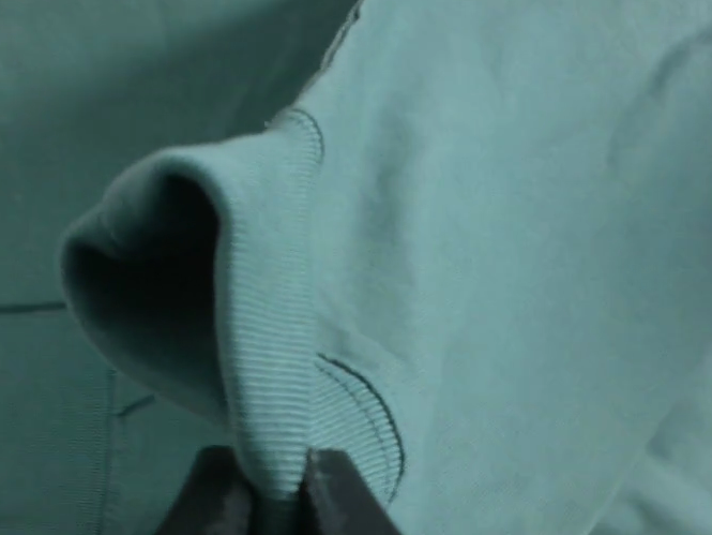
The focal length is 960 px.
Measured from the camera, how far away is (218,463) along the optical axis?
0.108 metres

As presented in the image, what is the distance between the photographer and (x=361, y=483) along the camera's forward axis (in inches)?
4.14

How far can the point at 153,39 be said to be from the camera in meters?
0.314

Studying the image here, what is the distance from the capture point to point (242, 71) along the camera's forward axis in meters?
0.327

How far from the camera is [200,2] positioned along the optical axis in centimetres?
32.2

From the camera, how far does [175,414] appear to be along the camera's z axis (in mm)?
312

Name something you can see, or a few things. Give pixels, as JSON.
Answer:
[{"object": "ribbed cuff", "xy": [264, 307]}]

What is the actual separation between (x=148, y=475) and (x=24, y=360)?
55mm

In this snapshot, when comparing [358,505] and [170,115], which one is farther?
[170,115]

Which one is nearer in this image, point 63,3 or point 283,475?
point 283,475

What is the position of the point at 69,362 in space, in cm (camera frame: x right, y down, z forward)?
(-9.1, 3.0, 29.9)

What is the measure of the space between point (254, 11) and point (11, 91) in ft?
0.287

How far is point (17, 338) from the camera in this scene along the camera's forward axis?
292 mm

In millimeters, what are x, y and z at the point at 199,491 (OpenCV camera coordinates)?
(-16, 23, 100)

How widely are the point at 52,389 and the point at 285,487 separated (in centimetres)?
21.2

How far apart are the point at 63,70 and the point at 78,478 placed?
0.130 meters

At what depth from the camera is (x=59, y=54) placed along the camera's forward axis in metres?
0.300
